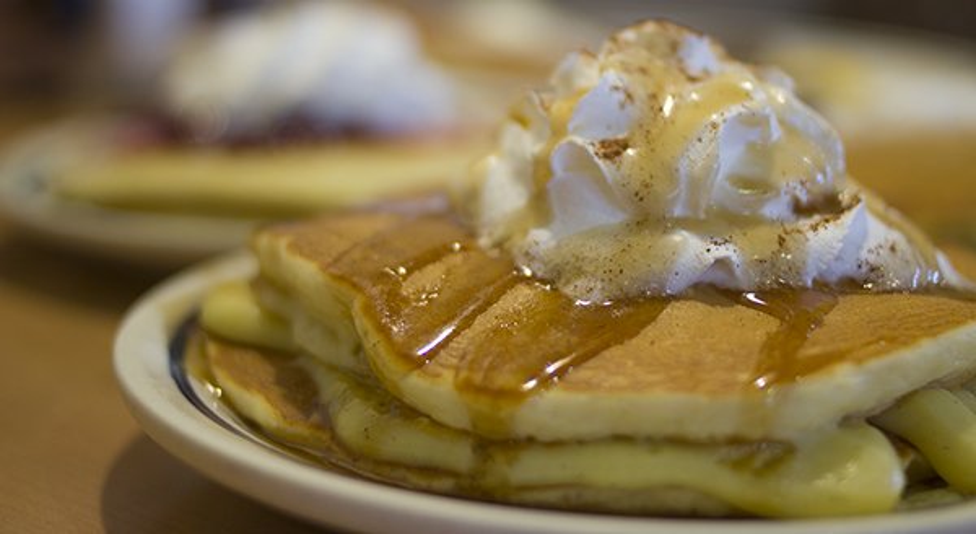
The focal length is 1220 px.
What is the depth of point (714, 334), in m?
0.17
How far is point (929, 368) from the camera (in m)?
0.17
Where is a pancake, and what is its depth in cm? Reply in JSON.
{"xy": [264, 175], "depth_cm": 35.0}
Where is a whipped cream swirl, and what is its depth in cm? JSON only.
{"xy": [684, 183], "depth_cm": 19.1}
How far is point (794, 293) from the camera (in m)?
0.18
